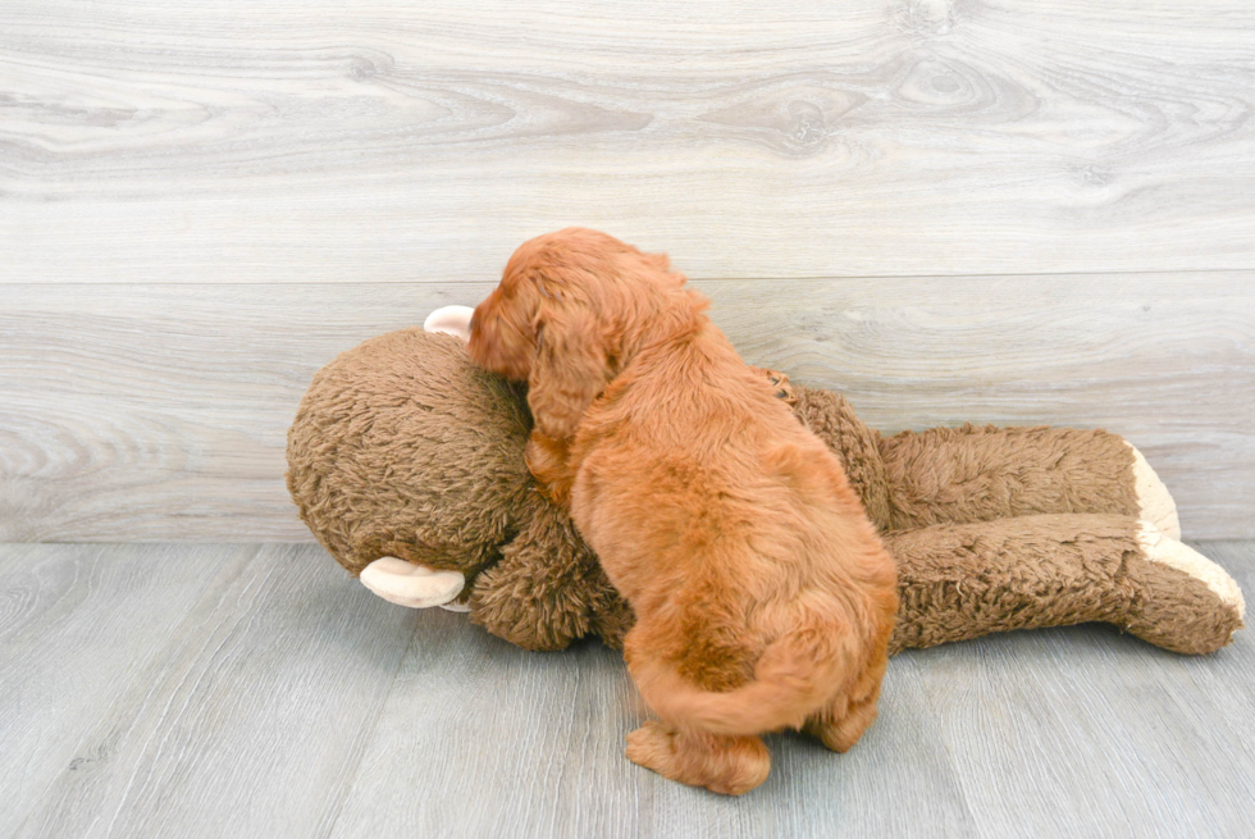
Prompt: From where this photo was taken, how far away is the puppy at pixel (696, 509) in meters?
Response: That's 0.618m.

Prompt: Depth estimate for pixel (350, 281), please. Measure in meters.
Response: 0.820m.

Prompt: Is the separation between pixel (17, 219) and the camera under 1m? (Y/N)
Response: Y

